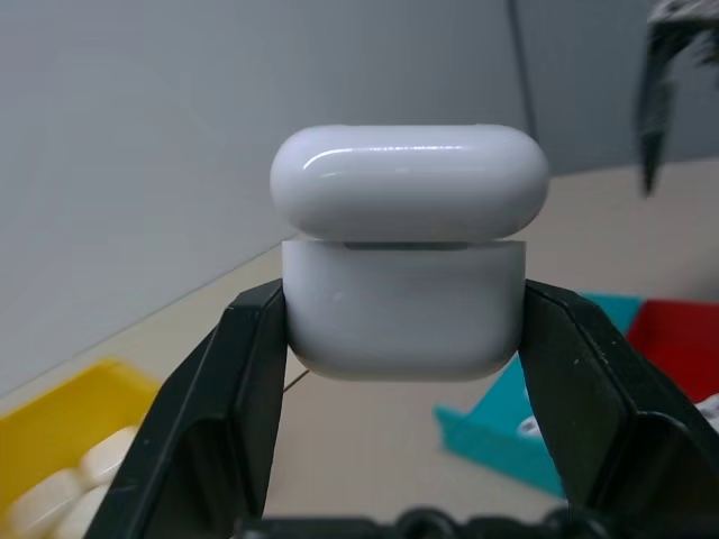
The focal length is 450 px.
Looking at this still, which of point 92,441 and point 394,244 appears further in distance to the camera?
point 92,441

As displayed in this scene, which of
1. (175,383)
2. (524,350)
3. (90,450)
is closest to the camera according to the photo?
(175,383)

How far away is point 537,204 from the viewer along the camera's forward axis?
0.253ft

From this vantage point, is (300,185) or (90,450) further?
(90,450)

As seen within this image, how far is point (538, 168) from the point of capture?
0.248 ft

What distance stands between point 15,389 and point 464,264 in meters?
0.64

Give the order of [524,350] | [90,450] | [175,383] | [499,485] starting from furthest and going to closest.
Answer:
[90,450], [499,485], [524,350], [175,383]

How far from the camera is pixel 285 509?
254mm

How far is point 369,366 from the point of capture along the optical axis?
0.288 ft

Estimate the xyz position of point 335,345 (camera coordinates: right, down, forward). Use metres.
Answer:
(-0.005, 0.014, 0.087)

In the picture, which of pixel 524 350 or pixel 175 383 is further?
pixel 524 350

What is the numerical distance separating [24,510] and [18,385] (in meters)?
0.31

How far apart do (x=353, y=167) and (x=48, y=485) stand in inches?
14.12

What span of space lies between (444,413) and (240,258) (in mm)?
598

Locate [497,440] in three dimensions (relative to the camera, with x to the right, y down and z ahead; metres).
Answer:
(0.069, 0.085, 0.222)

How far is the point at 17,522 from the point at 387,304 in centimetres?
34.4

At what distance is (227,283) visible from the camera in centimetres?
74.5

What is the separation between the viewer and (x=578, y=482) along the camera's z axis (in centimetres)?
6.9

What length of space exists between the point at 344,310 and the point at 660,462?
5.4cm

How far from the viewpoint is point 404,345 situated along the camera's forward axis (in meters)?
0.09

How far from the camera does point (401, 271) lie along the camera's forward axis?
0.08 meters

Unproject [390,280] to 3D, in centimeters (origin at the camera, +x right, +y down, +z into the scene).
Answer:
(0.6, 0.1, 8.5)

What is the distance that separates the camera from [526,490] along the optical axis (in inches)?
8.42
